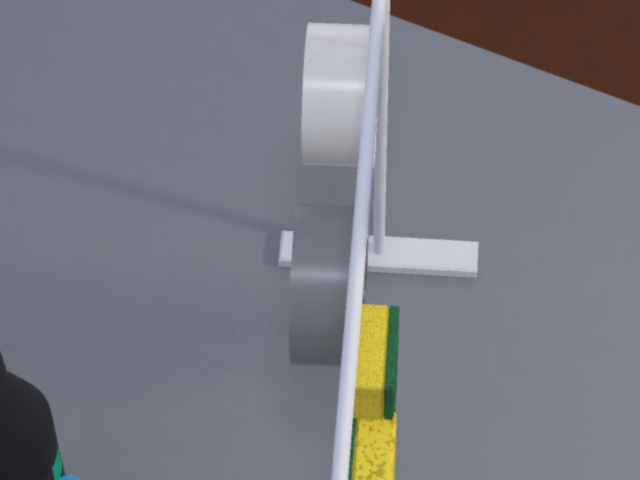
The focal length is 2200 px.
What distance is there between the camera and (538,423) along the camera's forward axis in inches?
66.68

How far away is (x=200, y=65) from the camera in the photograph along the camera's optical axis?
6.238ft

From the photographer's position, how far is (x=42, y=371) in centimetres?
172.6

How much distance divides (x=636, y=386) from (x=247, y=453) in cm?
30.7

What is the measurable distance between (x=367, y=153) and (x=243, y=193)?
47.1cm

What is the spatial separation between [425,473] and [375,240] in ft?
0.66

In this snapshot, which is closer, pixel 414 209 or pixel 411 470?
pixel 411 470

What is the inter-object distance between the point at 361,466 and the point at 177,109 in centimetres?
64.8

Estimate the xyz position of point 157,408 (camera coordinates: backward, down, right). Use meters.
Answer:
(-1.705, 0.131, -0.126)

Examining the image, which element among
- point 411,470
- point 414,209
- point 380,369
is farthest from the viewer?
point 414,209

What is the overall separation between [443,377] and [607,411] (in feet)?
0.42

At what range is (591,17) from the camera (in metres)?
2.98

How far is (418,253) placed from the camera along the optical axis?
5.811 feet

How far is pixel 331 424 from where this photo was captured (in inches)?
66.74

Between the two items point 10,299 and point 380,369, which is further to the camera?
point 10,299

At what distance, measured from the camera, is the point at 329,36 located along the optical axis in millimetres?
1467

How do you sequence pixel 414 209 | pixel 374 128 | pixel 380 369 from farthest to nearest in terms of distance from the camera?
1. pixel 414 209
2. pixel 374 128
3. pixel 380 369

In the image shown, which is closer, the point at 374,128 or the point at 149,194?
the point at 374,128

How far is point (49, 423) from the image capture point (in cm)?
148.1

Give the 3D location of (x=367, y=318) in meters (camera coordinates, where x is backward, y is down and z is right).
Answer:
(-1.308, 0.047, 0.028)

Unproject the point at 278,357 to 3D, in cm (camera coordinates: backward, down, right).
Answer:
(-173.1, 9.2, -3.3)

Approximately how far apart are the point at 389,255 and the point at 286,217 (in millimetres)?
97

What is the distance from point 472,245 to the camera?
1.77 metres
